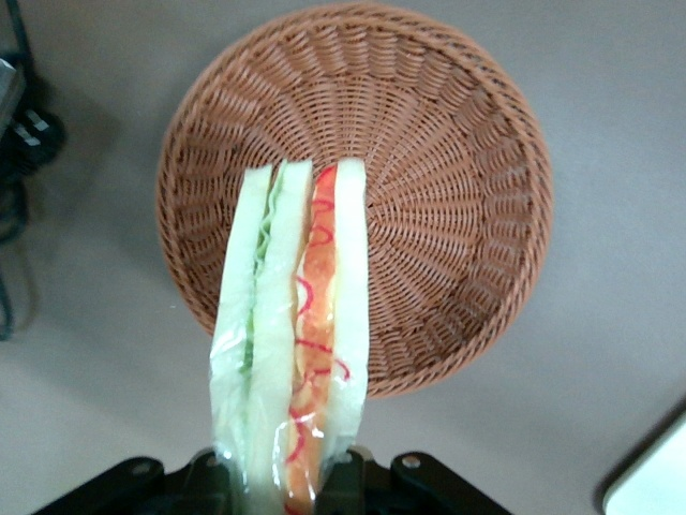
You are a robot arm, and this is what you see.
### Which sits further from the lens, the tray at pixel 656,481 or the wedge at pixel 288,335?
the tray

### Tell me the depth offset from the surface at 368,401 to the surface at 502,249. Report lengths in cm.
-8.4 cm

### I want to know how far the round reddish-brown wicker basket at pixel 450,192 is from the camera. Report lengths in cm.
33.3 cm

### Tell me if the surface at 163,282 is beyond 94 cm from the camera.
nope

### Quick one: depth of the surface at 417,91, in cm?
31.6 cm

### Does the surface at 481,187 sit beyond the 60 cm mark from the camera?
nope

